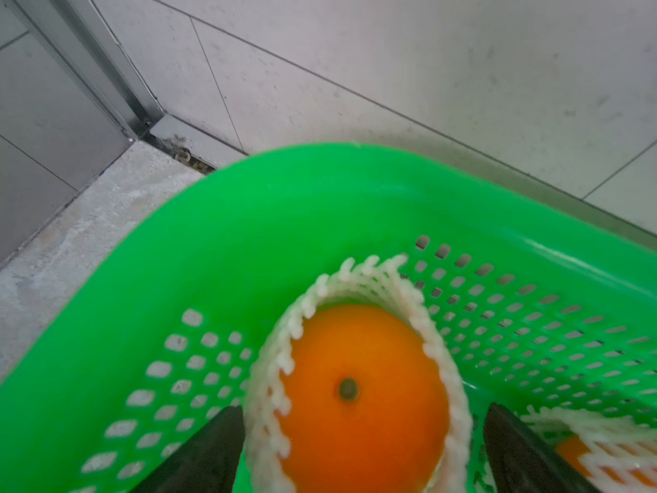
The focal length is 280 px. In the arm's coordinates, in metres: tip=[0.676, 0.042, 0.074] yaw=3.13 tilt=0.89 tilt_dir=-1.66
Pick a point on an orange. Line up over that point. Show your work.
Orange: pixel (356, 397)
Going straight down, the gripper lands at: (366, 412)
Offset right in the picture ≈ -0.004 m
Offset up in the picture ≈ 0.005 m
Picture right, in the arm's axes = (cos(yaw), sin(yaw)) = (cos(3.13), sin(3.13)) = (-1.000, 0.012)
Picture up, in the arm's axes = (-sin(yaw), cos(yaw)) = (-0.012, -1.000)
Move = offset right * picture right + offset up * picture up = -0.004 * (-1.000, 0.012) + 0.005 * (-0.012, -1.000) = (0.004, -0.005) m
Target = tip + move = (0.676, 0.042) + (0.004, -0.005) = (0.680, 0.037) m
Length of the move = sqrt(0.004^2 + (-0.005)^2) = 0.006 m
Lined up before the move (within 0.02 m)? 0.006 < 0.02, so yes
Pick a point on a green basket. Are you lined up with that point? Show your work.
Green basket: pixel (280, 222)
Going straight down, the gripper lands at: (366, 412)
Offset right in the picture ≈ -0.030 m
Offset up in the picture ≈ 0.052 m
Picture right, in the arm's axes = (cos(yaw), sin(yaw)) = (cos(3.13), sin(3.13)) = (-1.000, 0.012)
Picture up, in the arm's axes = (-sin(yaw), cos(yaw)) = (-0.012, -1.000)
Move = offset right * picture right + offset up * picture up = -0.030 * (-1.000, 0.012) + 0.052 * (-0.012, -1.000) = (0.029, -0.052) m
Target = tip + move = (0.676, 0.042) + (0.029, -0.052) = (0.705, -0.010) m
Length of the move = sqrt(0.029^2 + (-0.052)^2) = 0.060 m
Lined up (within 0.02 m)? 0.060 >= 0.02, so no
